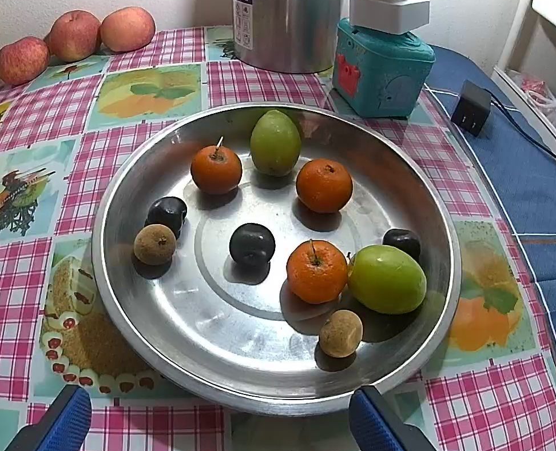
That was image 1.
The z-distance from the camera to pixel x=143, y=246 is 202 millimetres.
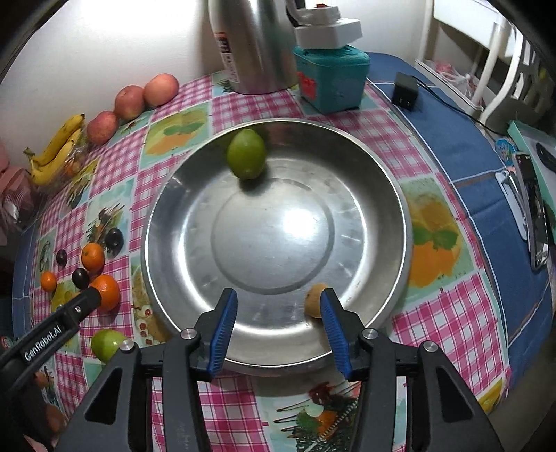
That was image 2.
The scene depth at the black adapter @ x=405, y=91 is 213 millimetres.
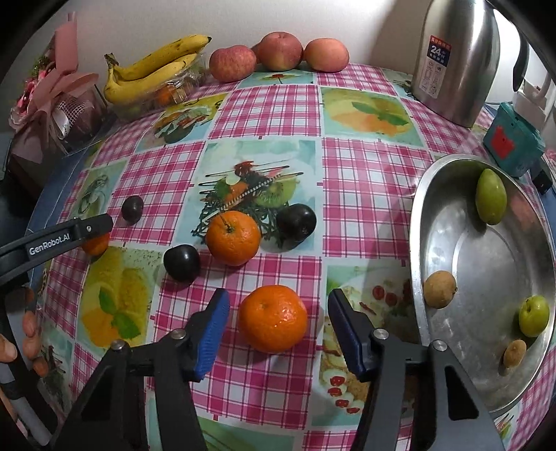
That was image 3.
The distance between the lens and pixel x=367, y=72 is 261 millimetres.
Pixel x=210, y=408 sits 109 millimetres from the camera.
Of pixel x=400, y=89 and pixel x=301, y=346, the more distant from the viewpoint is pixel x=400, y=89.
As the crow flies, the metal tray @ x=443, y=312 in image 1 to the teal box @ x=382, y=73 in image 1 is 219 millimetres.
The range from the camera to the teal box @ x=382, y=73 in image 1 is 294 millimetres.
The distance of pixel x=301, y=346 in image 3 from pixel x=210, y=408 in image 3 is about 81 millimetres.
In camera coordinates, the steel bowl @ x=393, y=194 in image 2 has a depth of 159 millimetres.
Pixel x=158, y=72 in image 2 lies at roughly 298 millimetres from the camera.
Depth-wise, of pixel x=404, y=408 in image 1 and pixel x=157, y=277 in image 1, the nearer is pixel x=404, y=408 in image 1.
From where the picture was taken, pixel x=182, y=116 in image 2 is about 283 millimetres away.
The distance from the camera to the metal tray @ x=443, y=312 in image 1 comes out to 184 millimetres.
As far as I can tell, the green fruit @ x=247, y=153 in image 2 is 186 millimetres from the camera.
